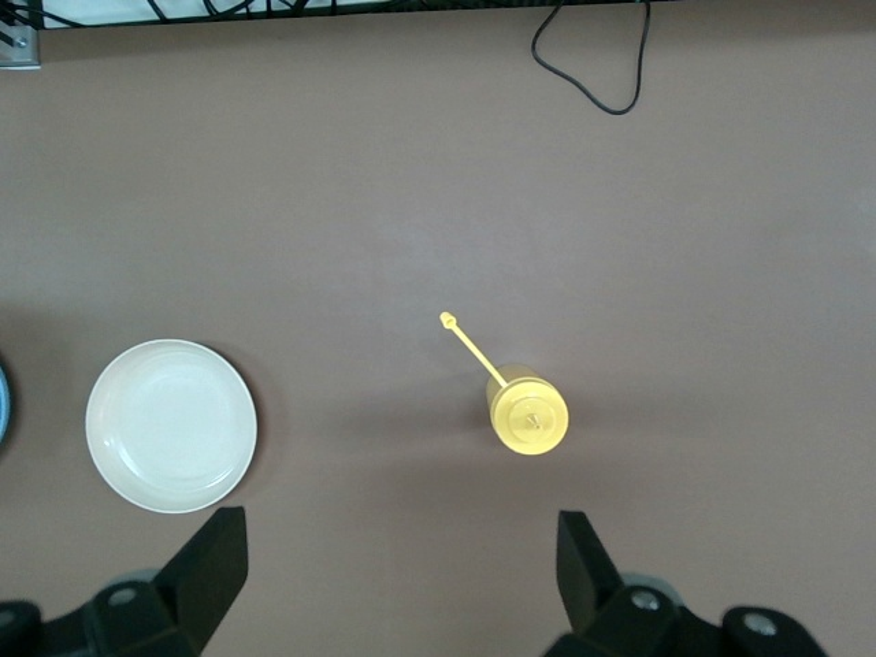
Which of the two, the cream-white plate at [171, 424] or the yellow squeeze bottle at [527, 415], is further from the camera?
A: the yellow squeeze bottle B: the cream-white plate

B

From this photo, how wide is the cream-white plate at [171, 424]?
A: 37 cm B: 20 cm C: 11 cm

B

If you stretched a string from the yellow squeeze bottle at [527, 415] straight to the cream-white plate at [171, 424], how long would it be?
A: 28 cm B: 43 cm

B

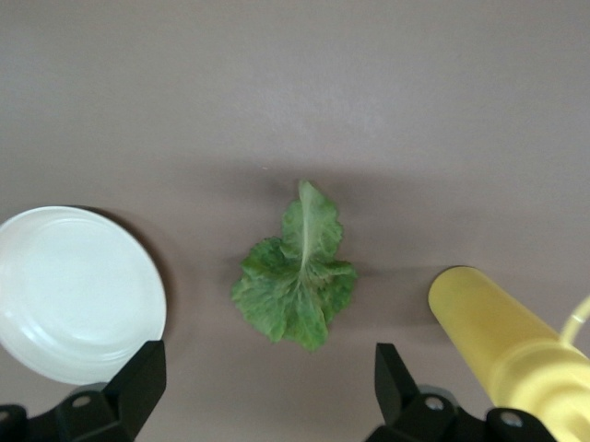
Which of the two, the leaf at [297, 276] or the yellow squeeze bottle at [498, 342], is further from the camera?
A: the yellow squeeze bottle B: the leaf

B

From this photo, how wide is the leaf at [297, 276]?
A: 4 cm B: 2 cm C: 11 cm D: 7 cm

C

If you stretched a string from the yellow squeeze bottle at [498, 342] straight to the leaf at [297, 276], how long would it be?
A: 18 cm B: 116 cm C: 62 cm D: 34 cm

A

